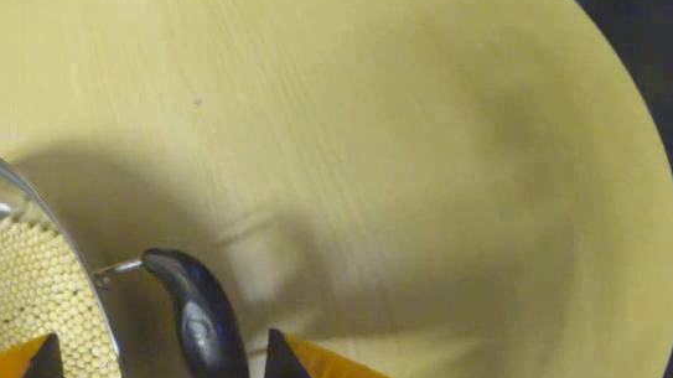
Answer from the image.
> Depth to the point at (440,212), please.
186 millimeters
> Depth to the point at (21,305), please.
181 millimeters
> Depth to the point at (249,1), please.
220 millimeters
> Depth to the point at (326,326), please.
177 millimeters
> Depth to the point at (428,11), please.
210 millimeters
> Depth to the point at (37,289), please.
183 millimeters
